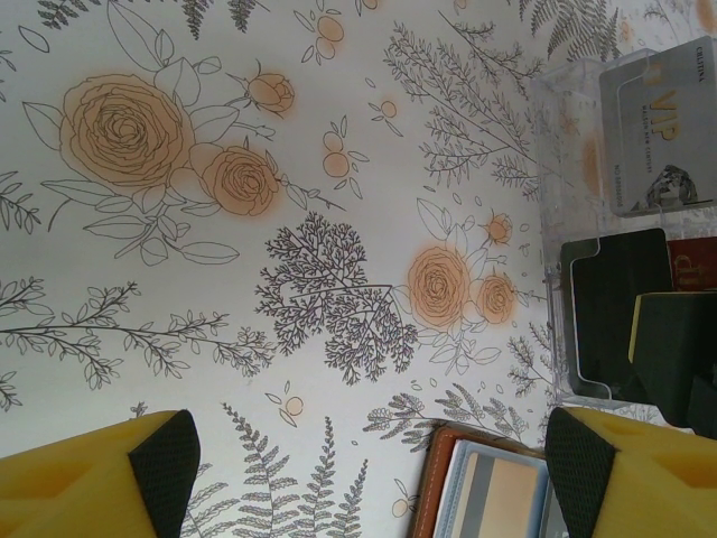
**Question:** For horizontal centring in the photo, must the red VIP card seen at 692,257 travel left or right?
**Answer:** left

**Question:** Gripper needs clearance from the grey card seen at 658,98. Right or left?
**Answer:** left

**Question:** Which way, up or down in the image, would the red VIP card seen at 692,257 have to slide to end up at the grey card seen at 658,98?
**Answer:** up

